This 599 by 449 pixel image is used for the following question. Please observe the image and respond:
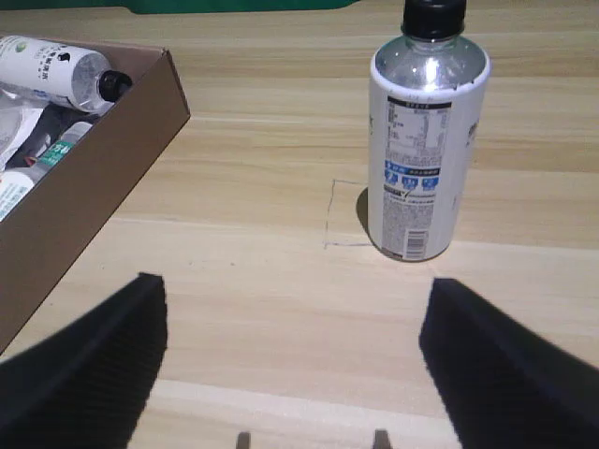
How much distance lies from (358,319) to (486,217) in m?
0.14

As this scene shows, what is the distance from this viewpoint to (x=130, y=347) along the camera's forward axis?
99 millimetres

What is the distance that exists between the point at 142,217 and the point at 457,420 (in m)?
0.36

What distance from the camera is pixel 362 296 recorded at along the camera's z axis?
0.34 metres

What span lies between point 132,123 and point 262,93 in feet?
0.54

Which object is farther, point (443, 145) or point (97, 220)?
point (97, 220)

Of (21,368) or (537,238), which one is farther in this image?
(537,238)

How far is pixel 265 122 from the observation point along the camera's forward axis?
1.612 feet

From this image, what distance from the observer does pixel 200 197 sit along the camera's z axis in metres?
0.43

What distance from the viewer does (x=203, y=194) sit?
42.9cm

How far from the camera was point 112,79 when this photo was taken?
1.458 feet

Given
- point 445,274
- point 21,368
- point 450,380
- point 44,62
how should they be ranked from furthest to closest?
1. point 44,62
2. point 445,274
3. point 450,380
4. point 21,368

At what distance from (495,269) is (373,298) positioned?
0.09 meters

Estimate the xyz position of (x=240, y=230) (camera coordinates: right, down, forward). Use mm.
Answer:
(-49, 20, 395)

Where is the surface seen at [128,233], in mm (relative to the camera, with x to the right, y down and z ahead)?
(-148, 23, 407)

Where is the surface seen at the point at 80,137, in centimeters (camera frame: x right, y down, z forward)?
(-18.8, -6.1, 40.0)

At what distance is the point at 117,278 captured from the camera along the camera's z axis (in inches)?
14.80

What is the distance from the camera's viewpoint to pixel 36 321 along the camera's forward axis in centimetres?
35.7

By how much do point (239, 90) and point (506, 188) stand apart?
12.18 inches

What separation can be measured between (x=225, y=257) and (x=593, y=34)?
0.49m

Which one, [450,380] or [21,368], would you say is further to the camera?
[450,380]

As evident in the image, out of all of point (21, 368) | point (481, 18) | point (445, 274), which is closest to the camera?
point (21, 368)

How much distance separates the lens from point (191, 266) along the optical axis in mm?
375
